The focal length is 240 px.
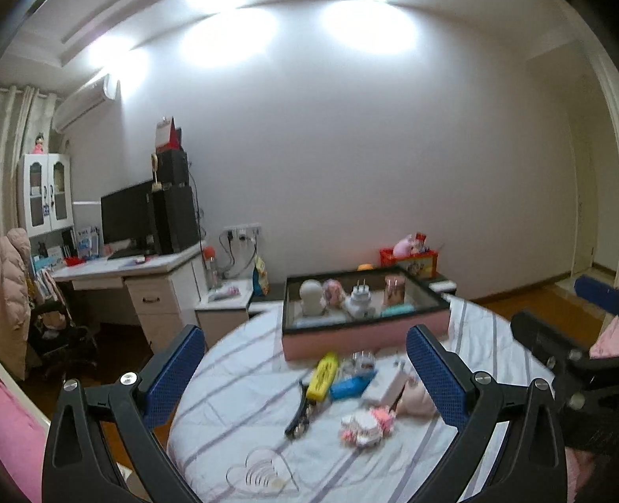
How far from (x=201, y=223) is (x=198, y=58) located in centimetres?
123.5

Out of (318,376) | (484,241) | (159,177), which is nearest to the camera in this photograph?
(318,376)

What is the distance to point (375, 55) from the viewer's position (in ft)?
4.030

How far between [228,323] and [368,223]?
1.009 meters

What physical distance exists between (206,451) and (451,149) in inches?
74.21

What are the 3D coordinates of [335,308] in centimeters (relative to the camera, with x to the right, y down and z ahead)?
(5.4, 11.8, 49.5)

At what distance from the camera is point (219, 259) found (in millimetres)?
1499

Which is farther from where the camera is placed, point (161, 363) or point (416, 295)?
point (416, 295)

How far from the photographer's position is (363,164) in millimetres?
1407

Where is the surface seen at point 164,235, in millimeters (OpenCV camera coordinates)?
(-769, -89, 1130)

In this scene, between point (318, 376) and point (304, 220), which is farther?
point (304, 220)

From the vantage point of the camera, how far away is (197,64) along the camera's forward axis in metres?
1.203

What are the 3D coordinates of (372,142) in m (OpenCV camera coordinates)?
(0.393, -0.682, 1.376)

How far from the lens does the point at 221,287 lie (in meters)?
1.397

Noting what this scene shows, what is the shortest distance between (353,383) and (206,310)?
1.096 m

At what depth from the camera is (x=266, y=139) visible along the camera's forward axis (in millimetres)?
1355

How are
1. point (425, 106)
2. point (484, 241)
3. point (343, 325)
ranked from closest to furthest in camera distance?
point (343, 325) < point (425, 106) < point (484, 241)

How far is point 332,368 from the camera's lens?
29.9 centimetres

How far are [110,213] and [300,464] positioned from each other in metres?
1.809

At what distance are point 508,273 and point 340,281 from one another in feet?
6.496

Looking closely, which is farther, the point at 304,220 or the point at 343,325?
the point at 304,220

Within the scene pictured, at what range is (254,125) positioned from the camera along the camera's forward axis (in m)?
1.332

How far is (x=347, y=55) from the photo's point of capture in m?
1.231
